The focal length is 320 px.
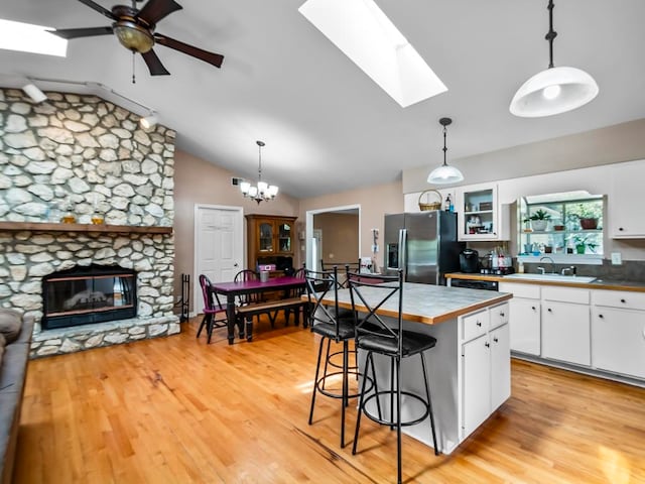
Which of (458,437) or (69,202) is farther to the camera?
(69,202)

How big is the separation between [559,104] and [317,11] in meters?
2.04

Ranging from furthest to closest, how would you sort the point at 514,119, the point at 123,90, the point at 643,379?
the point at 123,90
the point at 514,119
the point at 643,379

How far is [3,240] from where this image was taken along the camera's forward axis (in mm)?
3875

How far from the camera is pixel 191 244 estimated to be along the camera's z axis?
5898 mm

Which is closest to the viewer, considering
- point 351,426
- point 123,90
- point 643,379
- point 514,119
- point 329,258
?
point 351,426

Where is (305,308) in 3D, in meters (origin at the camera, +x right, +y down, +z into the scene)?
(-0.26, 1.04, 5.08)

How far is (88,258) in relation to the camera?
437 cm

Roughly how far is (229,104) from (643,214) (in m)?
4.56

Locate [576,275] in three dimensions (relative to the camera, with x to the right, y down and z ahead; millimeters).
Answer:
(2824, 375, 3566)

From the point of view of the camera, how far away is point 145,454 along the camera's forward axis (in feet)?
6.59

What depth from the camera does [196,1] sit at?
2.66 m

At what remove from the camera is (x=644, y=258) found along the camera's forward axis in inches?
123

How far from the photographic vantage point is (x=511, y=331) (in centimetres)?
348

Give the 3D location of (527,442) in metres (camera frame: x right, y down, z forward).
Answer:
(1.32, 1.29, 2.07)

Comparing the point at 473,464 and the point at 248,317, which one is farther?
the point at 248,317

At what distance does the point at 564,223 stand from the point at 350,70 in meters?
2.96

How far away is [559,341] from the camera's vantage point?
316 cm

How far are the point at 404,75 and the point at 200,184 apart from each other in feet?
13.7

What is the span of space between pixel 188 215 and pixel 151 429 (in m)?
4.19

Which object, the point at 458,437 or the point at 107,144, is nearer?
the point at 458,437

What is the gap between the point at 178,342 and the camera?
4359mm

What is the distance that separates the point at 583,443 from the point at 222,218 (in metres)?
5.86
